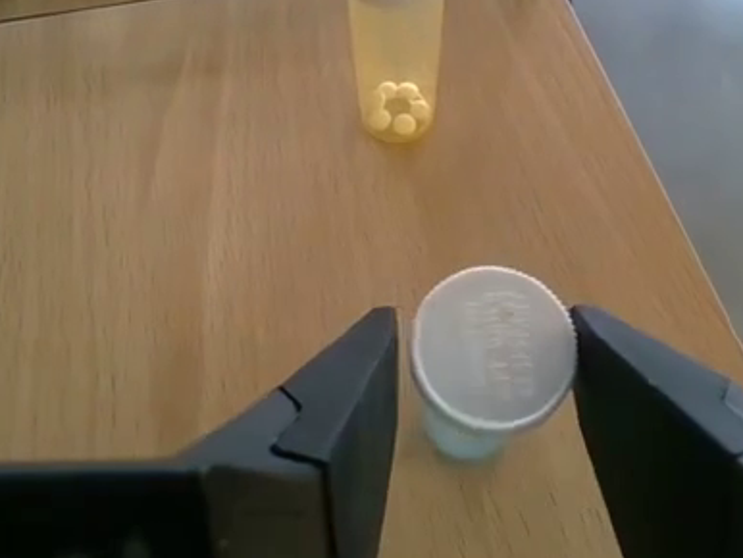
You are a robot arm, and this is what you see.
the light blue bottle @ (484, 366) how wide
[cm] Approx. 2.6 centimeters
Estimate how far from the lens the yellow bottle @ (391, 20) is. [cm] Approx. 14.5 centimeters
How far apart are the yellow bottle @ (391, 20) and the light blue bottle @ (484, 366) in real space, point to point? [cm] Approx. 8.8 centimeters
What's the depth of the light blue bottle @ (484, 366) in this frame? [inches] Approx. 3.7 inches
